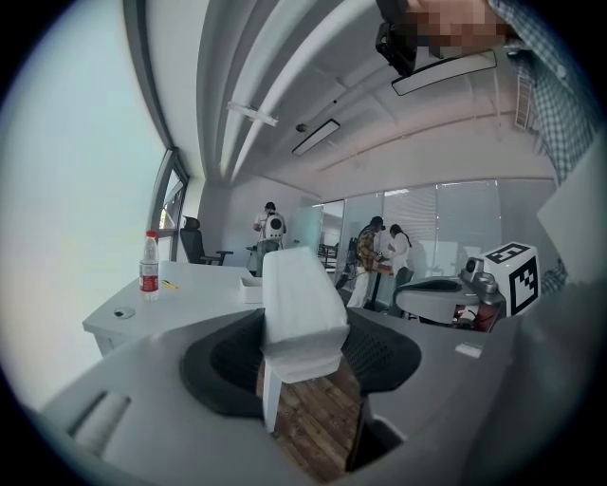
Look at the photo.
range to the container at (248, 289): 0.5 m.
range to the packet at (301, 310): 0.1 m.
range to point (235, 198): 3.1 m.
range to point (261, 163): 3.3 m.
range to point (379, 144): 2.7 m.
range to point (354, 114): 2.0 m.
